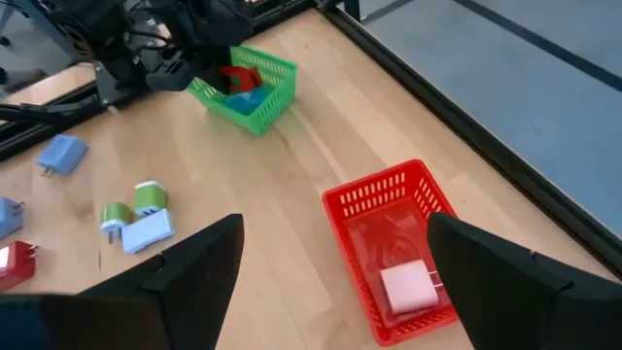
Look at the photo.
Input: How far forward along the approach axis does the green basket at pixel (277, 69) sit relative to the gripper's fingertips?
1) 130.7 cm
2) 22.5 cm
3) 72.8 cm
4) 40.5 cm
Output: 4
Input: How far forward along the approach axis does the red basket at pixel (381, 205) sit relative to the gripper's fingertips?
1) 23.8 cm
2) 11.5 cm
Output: 1
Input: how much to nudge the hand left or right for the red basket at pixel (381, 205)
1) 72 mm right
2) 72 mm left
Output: 1
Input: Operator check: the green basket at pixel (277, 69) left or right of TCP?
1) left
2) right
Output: 1
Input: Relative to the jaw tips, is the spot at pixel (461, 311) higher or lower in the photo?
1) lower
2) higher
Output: 1
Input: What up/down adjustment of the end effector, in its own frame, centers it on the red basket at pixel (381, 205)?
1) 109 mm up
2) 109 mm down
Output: 2
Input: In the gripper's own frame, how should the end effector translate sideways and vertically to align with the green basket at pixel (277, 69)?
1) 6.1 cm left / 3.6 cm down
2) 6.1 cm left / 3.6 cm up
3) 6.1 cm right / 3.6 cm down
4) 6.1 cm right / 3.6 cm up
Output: 2
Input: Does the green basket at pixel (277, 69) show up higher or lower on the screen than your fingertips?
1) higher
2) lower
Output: 1
